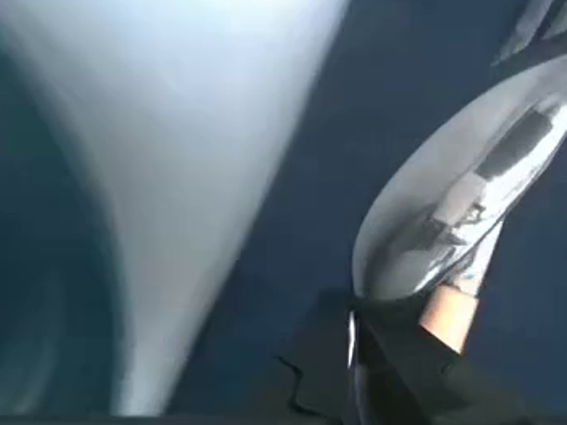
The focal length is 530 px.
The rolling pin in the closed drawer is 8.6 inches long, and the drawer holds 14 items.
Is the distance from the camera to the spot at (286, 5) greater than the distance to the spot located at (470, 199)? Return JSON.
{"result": true}
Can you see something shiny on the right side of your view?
Yes
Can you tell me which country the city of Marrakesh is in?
Morocco
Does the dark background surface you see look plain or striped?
Plain
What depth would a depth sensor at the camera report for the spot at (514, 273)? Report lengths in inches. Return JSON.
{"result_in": 5.7}
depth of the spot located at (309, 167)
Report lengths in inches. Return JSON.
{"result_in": 5.4}
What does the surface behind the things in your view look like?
It is a plain, dark blue surface.
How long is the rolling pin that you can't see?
The rolling pin is 8.6 inches long.
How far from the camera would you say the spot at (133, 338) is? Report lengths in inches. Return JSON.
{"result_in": 6.0}
